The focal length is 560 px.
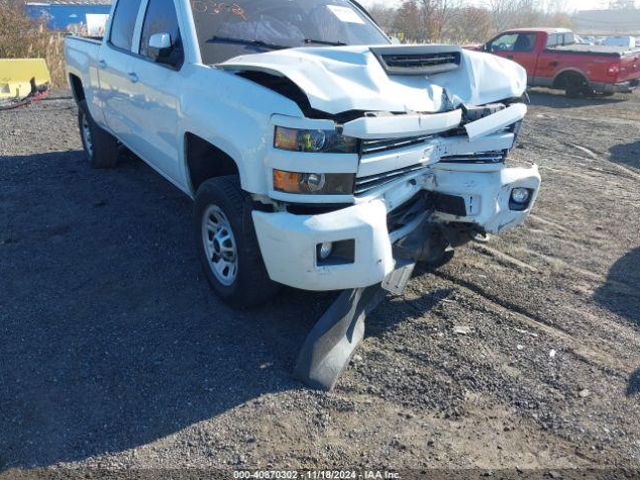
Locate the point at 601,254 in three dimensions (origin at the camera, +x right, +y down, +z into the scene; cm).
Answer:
(240, 12, 477)

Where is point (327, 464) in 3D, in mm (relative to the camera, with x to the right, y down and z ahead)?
(35, 1037, 2591)

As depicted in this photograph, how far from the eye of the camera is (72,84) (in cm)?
734

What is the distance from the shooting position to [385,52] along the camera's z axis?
337cm

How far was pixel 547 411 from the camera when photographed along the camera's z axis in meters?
2.92

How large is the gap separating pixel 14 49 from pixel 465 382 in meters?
16.1

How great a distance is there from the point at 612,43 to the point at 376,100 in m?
21.4

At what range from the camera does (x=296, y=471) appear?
2.55 m

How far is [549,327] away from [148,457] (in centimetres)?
257

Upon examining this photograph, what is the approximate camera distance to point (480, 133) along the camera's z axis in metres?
3.46

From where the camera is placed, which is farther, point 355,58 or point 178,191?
point 178,191

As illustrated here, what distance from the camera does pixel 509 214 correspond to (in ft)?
12.6

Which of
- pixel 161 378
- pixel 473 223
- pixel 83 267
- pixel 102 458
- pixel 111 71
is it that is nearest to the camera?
pixel 102 458

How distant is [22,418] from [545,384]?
9.10ft

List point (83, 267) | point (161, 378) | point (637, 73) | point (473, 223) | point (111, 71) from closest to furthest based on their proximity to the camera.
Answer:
point (161, 378) → point (473, 223) → point (83, 267) → point (111, 71) → point (637, 73)

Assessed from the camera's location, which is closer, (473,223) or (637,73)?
(473,223)

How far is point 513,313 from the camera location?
383 cm

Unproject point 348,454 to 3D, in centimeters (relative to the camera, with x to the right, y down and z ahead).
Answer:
(14, 101, 264)

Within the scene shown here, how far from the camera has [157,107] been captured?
4318 mm

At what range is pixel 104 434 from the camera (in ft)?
9.00

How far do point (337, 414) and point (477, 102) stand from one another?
2152 millimetres

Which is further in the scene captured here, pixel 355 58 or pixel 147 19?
pixel 147 19

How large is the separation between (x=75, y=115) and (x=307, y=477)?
9768 mm
